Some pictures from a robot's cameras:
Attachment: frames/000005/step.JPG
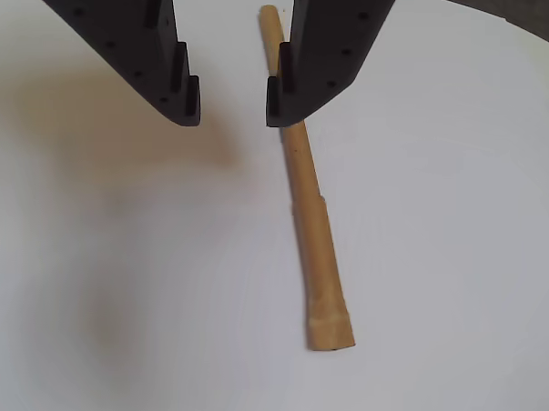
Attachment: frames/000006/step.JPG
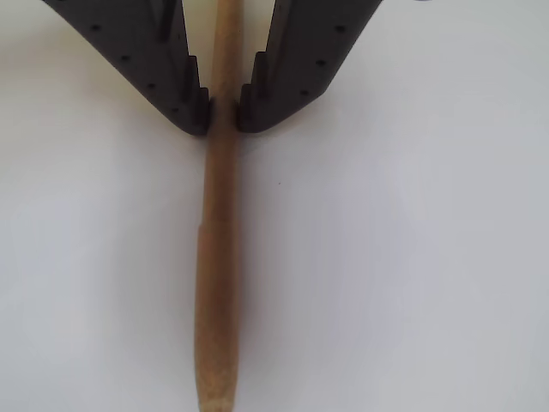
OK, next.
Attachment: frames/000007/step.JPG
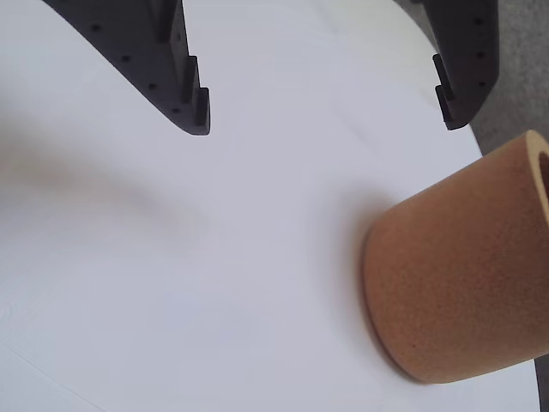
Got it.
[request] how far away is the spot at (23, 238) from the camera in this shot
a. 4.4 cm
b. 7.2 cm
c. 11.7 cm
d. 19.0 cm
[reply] c. 11.7 cm
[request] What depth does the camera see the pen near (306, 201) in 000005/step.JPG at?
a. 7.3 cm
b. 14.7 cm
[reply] b. 14.7 cm
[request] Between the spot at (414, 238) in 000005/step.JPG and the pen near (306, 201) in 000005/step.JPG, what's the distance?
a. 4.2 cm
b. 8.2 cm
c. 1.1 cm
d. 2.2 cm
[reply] b. 8.2 cm
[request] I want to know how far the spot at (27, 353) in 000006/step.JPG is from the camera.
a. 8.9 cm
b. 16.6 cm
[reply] a. 8.9 cm
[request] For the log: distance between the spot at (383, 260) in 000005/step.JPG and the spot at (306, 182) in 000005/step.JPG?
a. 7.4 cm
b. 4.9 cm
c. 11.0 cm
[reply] a. 7.4 cm
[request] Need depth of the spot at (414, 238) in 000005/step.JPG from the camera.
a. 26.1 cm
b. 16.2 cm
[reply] b. 16.2 cm
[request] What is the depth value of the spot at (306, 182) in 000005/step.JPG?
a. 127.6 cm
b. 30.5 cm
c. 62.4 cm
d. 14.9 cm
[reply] d. 14.9 cm
